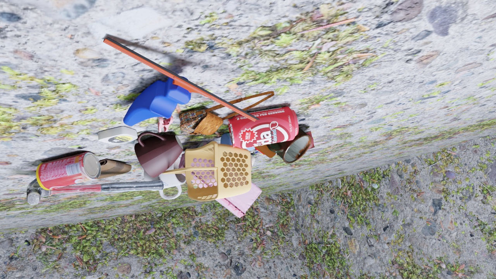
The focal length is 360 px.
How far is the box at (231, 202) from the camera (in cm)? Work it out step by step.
Edge pixels: (182, 154), (247, 210)
True size parallel to the image plane ≈ 23.6 cm
Size in the image = √((247 - 182)² + (210 - 154)²) = 86 px
Distance = focal length · true size / size in the image = 360 · 23.6 / 86 = 98.8 cm
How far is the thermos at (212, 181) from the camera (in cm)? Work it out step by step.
Edge pixels: (192, 179), (248, 180)
True size parallel to the image plane ≈ 21.0 cm
Size in the image = √((248 - 192)² + (180 - 179)²) = 56 px
Distance = focal length · true size / size in the image = 360 · 21.0 / 56 = 135.0 cm
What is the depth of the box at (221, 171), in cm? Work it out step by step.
Edge pixels: (183, 169), (251, 169)
True size parallel to the image plane ≈ 21.0 cm
Size in the image = 251 - 183 = 68 px
Distance = focal length · true size / size in the image = 360 · 21.0 / 68 = 111.2 cm
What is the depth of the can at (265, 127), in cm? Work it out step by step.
Edge pixels: (229, 134), (297, 121)
True size parallel to the image plane ≈ 14.9 cm
Size in the image = √((297 - 229)² + (134 - 121)²) = 69 px
Distance = focal length · true size / size in the image = 360 · 14.9 / 69 = 77.7 cm
